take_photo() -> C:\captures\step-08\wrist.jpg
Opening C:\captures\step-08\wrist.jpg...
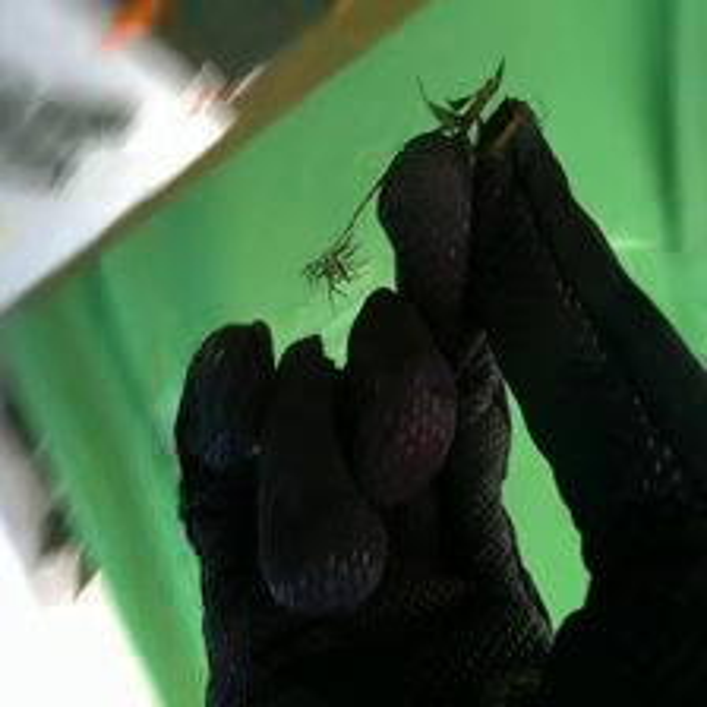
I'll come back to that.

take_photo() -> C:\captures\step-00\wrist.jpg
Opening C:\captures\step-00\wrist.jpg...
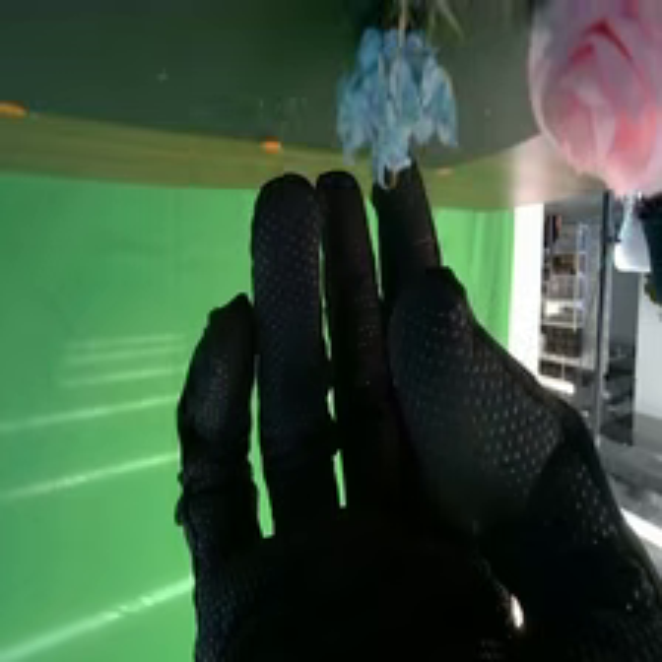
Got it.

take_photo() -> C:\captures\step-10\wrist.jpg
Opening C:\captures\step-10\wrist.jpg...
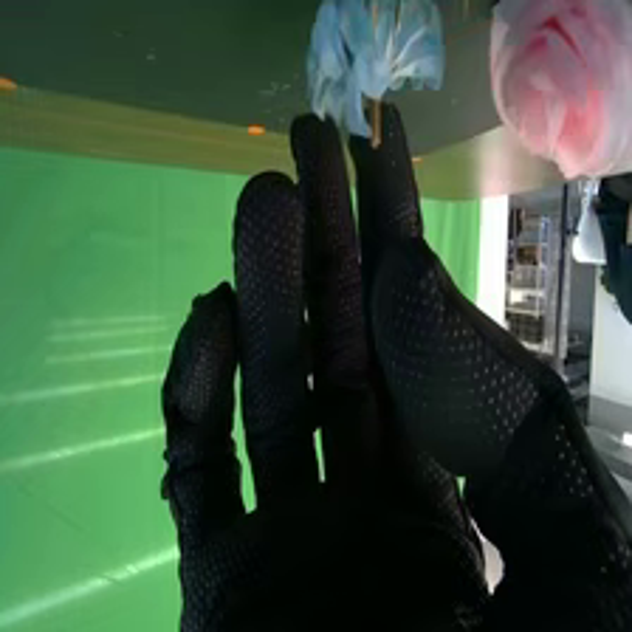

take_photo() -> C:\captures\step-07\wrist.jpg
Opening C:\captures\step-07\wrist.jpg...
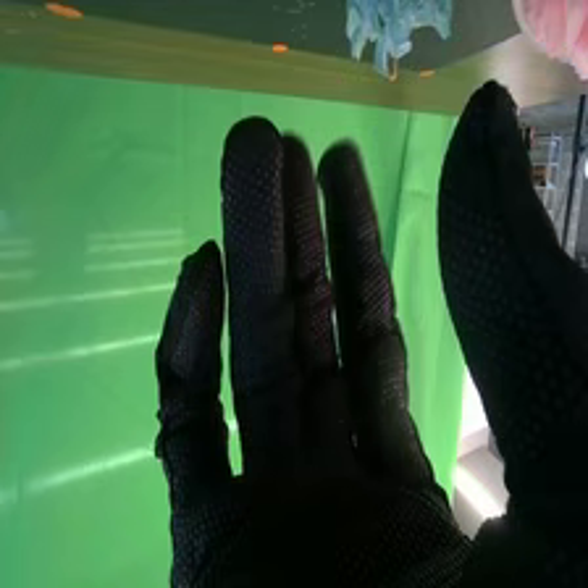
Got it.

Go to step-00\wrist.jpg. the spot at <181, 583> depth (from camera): 38.9 cm.
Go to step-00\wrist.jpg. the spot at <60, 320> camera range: 31.0 cm.
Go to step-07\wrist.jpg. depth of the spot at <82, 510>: 38.3 cm.
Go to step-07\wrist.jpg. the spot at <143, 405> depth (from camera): 39.6 cm.
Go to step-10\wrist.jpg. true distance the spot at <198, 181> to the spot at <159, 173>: 4.2 cm.
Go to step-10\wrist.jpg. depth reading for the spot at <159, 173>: 35.0 cm.
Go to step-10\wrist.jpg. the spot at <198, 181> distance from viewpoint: 37.4 cm.
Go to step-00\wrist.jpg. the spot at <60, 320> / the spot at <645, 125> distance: 41.0 cm.
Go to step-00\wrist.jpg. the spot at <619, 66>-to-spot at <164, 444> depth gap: 26.6 cm.
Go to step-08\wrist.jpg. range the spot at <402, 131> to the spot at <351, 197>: 8.4 cm.
